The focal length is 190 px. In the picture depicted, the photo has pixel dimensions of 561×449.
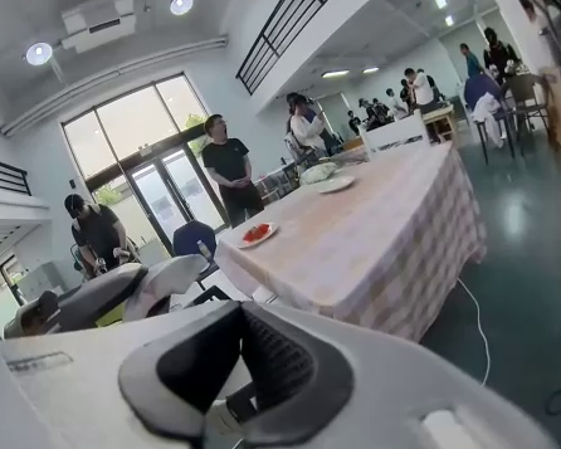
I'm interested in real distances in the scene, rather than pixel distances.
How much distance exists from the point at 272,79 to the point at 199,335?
4798mm

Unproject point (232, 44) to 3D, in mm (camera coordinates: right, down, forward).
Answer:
(-1056, -4738, 3631)

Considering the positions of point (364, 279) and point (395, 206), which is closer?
point (364, 279)

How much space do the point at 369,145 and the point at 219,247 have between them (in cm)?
97.3

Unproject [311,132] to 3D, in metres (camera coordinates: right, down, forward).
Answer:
(0.386, -1.048, 2.075)

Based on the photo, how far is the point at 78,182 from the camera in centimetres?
251.4

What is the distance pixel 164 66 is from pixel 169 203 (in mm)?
3503

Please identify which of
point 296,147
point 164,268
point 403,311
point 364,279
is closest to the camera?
point 164,268

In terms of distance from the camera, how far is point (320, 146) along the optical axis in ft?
7.02

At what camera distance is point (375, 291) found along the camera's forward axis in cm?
27.0

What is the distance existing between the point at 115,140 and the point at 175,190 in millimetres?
1897

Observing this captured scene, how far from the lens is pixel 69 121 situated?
7.566 ft

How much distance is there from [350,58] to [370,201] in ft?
16.78

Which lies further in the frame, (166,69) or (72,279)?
(166,69)

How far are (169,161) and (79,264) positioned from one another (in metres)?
2.96

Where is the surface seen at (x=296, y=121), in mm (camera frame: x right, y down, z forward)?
(221, -1206, 2075)

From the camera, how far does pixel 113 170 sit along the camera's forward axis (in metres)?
3.06

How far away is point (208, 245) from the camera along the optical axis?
169.6 centimetres

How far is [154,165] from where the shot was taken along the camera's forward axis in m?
3.54

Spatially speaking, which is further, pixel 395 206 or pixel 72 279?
pixel 72 279

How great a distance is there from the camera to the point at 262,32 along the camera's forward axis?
114.20 inches

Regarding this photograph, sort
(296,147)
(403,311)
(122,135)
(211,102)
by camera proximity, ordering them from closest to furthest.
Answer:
1. (403,311)
2. (296,147)
3. (122,135)
4. (211,102)

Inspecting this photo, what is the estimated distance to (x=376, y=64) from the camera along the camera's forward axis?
13.345 ft
